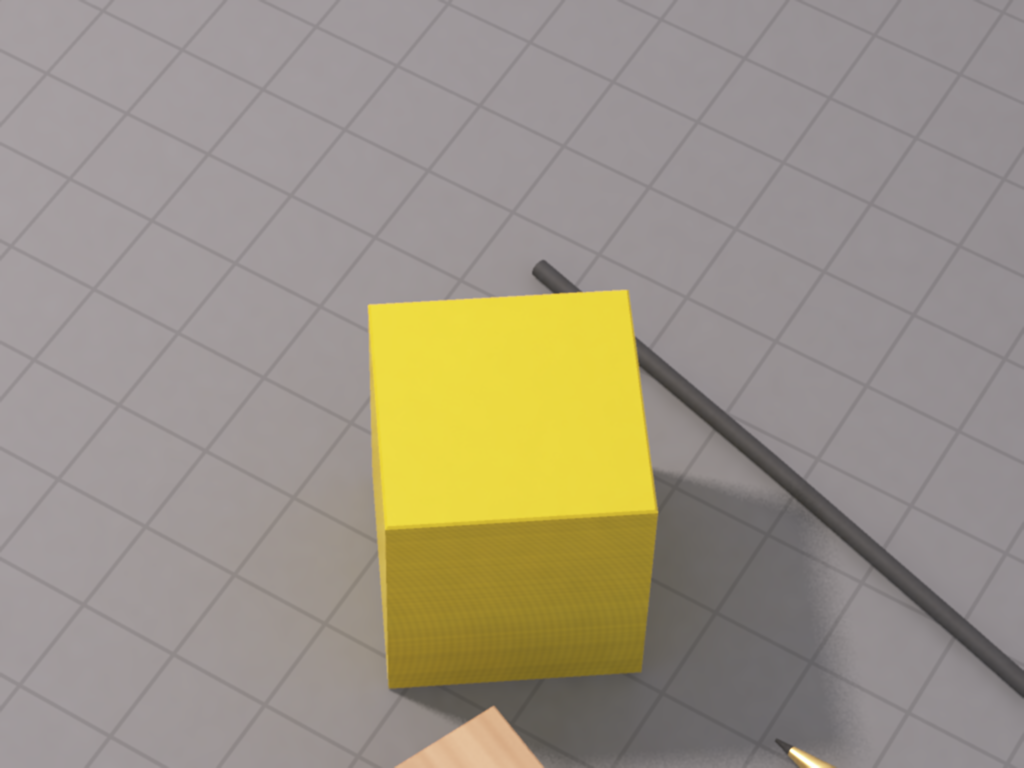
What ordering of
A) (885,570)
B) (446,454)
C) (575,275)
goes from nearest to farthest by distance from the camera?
1. (446,454)
2. (885,570)
3. (575,275)

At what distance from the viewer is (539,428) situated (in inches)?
27.33

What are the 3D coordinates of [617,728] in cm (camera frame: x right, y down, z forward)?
(2.3, 7.5, 73.0)

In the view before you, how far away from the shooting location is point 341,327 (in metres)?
0.790

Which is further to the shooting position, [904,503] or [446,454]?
[904,503]

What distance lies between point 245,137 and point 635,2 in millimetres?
107

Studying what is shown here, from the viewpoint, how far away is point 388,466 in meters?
0.688

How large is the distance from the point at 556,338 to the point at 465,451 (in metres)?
0.035

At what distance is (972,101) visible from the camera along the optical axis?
833mm

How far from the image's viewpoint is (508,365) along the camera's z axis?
2.307 ft

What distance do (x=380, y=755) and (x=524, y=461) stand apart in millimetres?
80

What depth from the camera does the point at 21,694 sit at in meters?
0.732

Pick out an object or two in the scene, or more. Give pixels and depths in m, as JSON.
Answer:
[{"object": "block", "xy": [510, 488], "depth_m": 0.686}]

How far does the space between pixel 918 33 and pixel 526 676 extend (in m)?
0.213

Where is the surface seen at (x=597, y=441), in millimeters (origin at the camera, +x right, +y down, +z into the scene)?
(18, 12, 693)

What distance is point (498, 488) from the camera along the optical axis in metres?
0.686

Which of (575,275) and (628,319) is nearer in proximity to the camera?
(628,319)

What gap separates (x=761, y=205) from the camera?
81.3 cm
